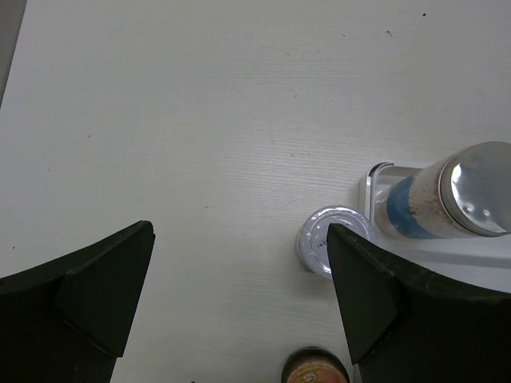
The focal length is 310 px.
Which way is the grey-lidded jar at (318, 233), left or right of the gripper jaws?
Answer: right
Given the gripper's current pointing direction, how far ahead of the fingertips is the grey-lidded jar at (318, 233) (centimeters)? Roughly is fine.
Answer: 6
